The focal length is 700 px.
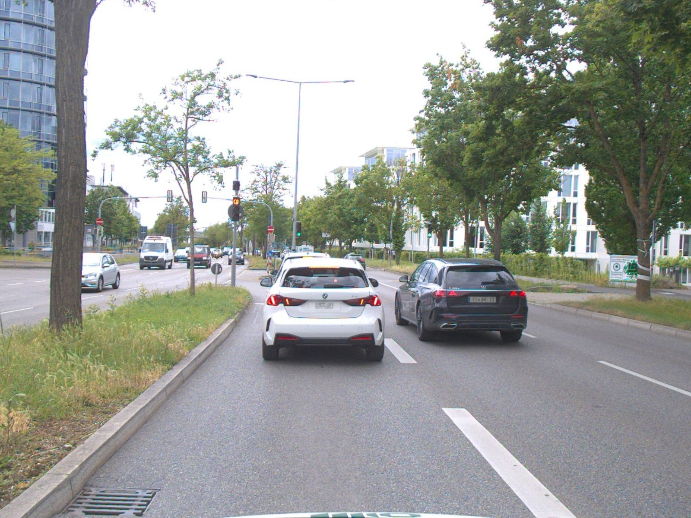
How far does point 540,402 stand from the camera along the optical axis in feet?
24.8

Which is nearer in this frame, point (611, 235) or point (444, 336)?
point (444, 336)

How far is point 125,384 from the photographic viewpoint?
7132mm

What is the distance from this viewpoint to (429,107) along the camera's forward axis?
34939mm

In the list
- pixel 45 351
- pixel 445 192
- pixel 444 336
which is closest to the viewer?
pixel 45 351

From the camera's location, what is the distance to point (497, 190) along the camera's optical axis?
34.7 m

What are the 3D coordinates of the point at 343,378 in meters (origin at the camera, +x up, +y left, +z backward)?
(-1.43, 0.02, -8.75)

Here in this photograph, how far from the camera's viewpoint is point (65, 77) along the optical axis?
9.30m

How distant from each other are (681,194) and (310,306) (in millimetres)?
29389

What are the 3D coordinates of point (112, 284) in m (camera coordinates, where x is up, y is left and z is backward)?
(-0.99, 9.51, -28.28)

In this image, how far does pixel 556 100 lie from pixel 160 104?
12138mm

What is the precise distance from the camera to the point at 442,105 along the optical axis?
3483 centimetres

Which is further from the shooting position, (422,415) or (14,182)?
(14,182)

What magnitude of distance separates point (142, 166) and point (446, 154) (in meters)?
19.3

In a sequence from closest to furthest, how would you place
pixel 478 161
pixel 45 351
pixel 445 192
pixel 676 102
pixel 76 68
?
pixel 45 351, pixel 76 68, pixel 676 102, pixel 478 161, pixel 445 192

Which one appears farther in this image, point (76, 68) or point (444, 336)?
point (444, 336)

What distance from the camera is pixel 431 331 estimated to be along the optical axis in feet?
39.5

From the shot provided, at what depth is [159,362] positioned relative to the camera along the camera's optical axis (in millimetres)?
8188

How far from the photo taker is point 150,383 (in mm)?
7370

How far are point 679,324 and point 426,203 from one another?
27.1m

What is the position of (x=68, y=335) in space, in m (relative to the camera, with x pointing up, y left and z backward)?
(-0.93, 3.54, -8.81)

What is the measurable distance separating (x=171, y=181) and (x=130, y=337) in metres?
10.2

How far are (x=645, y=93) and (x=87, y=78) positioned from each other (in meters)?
19.3
